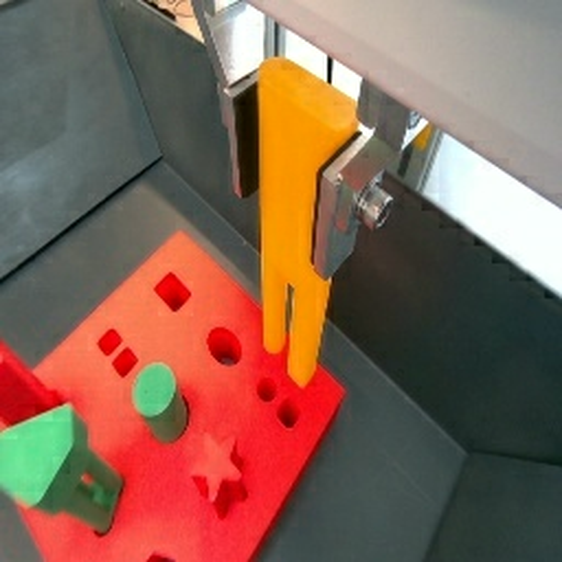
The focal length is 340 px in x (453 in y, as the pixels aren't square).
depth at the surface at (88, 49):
47.5 cm
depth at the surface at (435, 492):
32.5 cm
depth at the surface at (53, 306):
40.5 cm
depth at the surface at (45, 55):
44.8 cm
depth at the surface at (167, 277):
37.0 cm
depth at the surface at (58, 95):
45.3 cm
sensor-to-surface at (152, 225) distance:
46.6 cm
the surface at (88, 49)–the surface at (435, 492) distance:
59.2 cm
